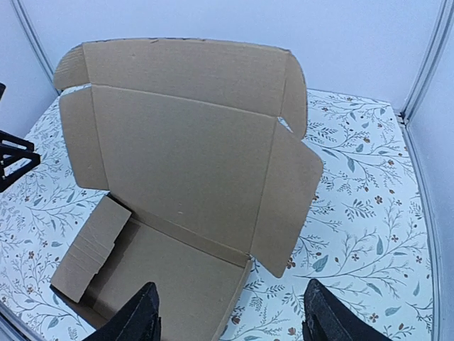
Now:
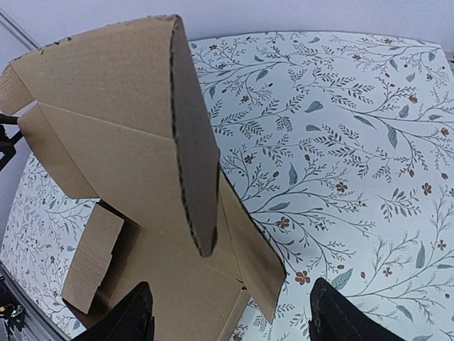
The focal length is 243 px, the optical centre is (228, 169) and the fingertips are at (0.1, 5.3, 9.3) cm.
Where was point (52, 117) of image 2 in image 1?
[102, 99]
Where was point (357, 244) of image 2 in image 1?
[330, 236]
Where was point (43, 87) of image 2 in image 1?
[119, 70]
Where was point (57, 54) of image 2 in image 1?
[179, 44]
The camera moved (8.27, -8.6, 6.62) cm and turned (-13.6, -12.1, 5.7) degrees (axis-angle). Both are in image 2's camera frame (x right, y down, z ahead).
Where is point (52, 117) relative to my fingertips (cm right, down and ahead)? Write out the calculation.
Same point in image 1: (102, 99)
Lens distortion: too large to triangulate
Depth by eye ≈ 20.5 cm
Right of the camera ≈ -18.5 cm
Down from the camera ≈ -5.4 cm
From the fingertips = (right, down, depth) − fingertips = (-18.5, -5.4, 20.5) − (0.1, 5.3, 9.3) = (-18.6, -10.7, 11.2) cm
Between the fingers? no
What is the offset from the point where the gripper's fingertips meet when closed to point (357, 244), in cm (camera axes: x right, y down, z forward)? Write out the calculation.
Same point in image 1: (330, 236)
Lens distortion: large, but it has little effect on this depth
Corrected for the turn = (330, 236) rotated by (13.6, 12.1, -5.7) degrees = (397, 167)
Disparity in y = 167 − 244 = -77 px
Pixels from centre = 167 − 169 = -2 px
Depth = (focal length × move down − pixels from centre × move ahead) / disparity = (243 × (-8.6) − (-2) × 6.62) / (-77) = (-2089.8 − (-13.24)) / (-77) = -2076.56 / (-77) = 27.0 cm
Right of the camera ≈ 16.7 cm
Down from the camera ≈ 9.6 cm
From the fingertips = (right, down, depth) − fingertips = (16.7, 9.6, 27.0) − (0.1, 5.3, 9.3) = (16.6, 4.3, 17.7) cm
Between the fingers? no
